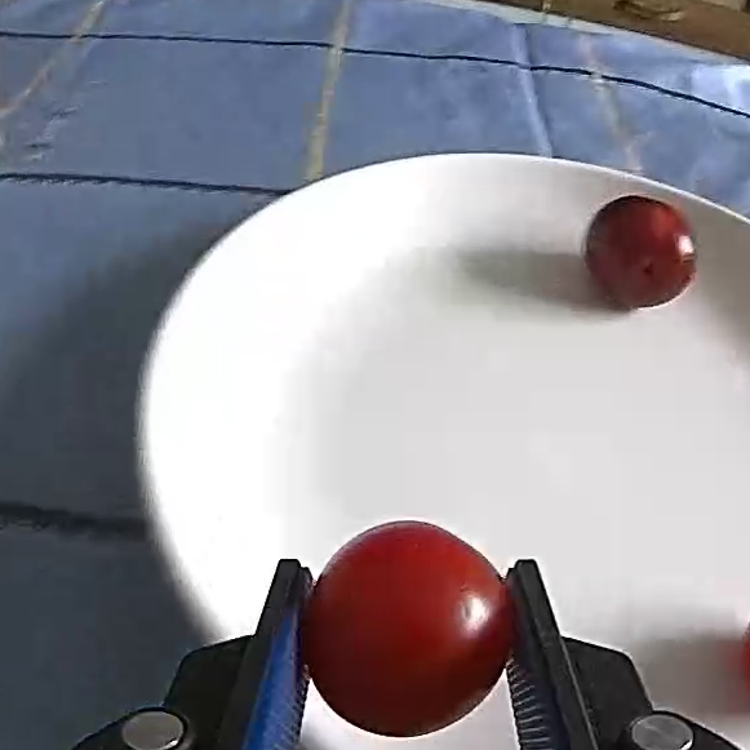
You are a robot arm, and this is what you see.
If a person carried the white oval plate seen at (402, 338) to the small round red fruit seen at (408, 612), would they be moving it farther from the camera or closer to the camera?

closer

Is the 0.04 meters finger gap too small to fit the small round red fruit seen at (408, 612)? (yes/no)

No

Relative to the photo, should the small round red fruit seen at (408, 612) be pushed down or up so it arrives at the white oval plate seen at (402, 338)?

up

